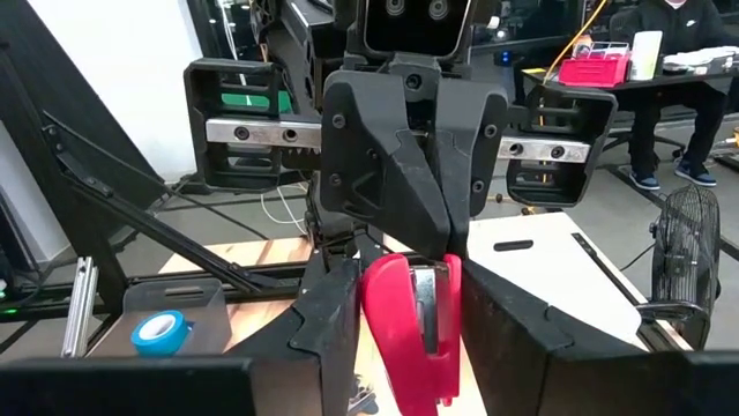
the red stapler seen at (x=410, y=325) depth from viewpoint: 95 millimeters
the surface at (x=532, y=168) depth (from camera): 187 millimeters
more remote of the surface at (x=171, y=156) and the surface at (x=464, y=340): the surface at (x=171, y=156)
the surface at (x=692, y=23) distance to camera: 2050 millimeters
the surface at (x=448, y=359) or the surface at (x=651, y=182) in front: the surface at (x=448, y=359)
